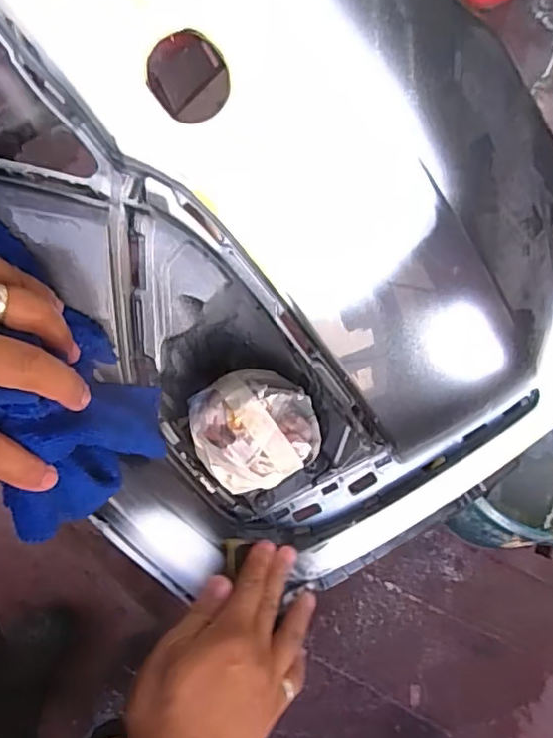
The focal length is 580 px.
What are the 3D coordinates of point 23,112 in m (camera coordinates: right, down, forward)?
(-0.158, -0.158, 0.373)

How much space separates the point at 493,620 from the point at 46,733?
91.4 cm

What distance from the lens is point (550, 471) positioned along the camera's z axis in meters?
1.044

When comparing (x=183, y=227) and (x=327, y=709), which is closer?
(x=183, y=227)

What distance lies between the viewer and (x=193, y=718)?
0.335 metres

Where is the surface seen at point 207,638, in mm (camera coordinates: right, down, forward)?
(-47, 180, 369)

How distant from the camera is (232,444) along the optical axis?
0.395 metres

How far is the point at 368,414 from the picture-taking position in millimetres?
430

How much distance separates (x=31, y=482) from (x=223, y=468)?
0.501ft

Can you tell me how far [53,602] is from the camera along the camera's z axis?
116.3 cm

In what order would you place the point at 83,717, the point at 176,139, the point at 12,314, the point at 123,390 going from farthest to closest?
the point at 83,717
the point at 176,139
the point at 123,390
the point at 12,314

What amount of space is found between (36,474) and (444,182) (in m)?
0.299

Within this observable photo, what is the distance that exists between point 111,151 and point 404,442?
0.290m

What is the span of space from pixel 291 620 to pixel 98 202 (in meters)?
0.325

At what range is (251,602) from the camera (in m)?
0.394

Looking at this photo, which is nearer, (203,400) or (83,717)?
(203,400)

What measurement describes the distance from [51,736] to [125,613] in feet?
0.892

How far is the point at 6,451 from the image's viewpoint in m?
0.284

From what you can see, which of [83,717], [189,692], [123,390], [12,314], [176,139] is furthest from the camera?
[83,717]

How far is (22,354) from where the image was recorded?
0.280 m

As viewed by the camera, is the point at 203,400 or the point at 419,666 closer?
the point at 203,400

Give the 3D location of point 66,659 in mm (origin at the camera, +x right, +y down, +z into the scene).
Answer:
(-416, 572, 1073)

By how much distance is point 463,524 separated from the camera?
3.543ft
